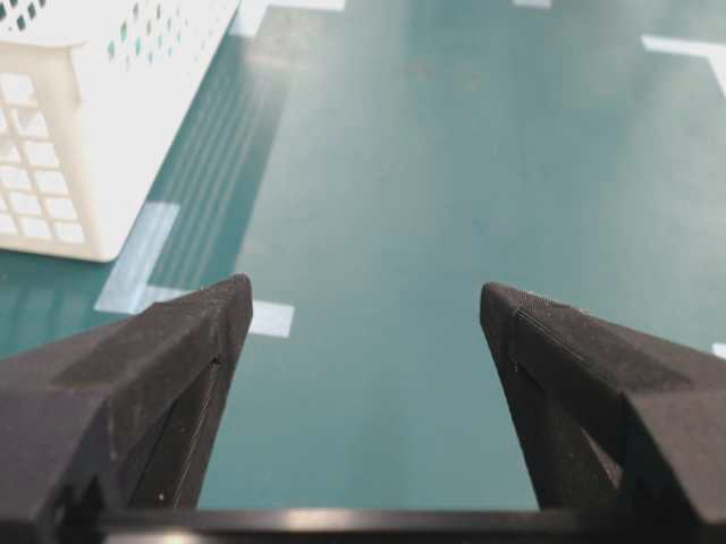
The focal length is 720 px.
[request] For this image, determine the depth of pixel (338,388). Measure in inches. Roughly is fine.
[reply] 12 in
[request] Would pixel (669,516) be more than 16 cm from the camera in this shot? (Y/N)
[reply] N
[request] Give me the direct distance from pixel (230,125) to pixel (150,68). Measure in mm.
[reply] 90 mm
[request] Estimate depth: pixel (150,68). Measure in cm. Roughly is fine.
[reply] 34 cm
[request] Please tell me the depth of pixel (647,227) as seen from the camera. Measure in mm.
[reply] 388 mm
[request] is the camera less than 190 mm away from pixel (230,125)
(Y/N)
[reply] N
